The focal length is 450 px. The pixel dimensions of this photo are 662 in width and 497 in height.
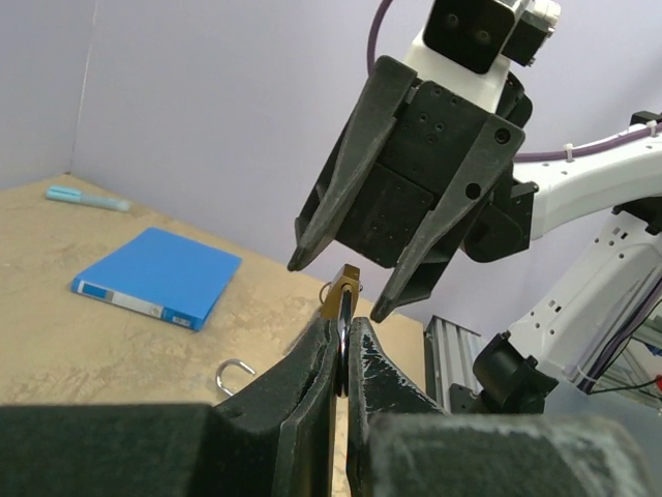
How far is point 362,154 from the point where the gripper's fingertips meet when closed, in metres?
0.10

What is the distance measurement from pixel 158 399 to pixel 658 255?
1.767ft

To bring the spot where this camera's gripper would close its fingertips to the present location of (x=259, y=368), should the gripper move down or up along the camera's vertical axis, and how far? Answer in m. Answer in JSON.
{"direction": "down", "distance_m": 0.122}

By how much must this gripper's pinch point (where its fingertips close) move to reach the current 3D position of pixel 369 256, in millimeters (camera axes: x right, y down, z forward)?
(18, -22, 107)

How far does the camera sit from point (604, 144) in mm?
386

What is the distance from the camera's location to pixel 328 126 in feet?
2.46

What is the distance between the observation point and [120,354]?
19.80 inches

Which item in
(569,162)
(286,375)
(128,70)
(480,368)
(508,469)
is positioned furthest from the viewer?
(128,70)

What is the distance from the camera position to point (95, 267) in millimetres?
598

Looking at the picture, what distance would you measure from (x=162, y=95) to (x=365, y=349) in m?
0.79

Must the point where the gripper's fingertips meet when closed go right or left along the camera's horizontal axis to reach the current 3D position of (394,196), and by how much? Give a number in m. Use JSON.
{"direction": "right", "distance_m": 0.031}

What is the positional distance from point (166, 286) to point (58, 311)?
0.13 metres

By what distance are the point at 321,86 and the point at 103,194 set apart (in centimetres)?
43.1

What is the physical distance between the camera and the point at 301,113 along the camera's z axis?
75.2 centimetres

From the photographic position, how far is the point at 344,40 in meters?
0.70

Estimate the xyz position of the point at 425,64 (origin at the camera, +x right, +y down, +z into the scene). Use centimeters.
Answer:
(5.2, -10.1, 24.1)

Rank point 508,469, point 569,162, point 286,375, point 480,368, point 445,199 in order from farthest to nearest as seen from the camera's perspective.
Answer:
point 480,368, point 569,162, point 445,199, point 286,375, point 508,469

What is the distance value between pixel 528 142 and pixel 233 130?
0.50 metres

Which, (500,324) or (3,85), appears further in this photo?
(500,324)

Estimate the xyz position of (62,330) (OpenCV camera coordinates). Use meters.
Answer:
(-0.290, 0.089, 0.503)

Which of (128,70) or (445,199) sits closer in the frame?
(445,199)

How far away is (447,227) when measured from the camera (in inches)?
7.96

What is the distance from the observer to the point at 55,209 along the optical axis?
0.72 metres

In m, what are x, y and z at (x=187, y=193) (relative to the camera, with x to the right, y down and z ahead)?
(-0.259, -0.101, 0.835)

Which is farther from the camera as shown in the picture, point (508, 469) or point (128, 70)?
point (128, 70)

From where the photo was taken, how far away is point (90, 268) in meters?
0.59

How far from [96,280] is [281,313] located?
0.25 m
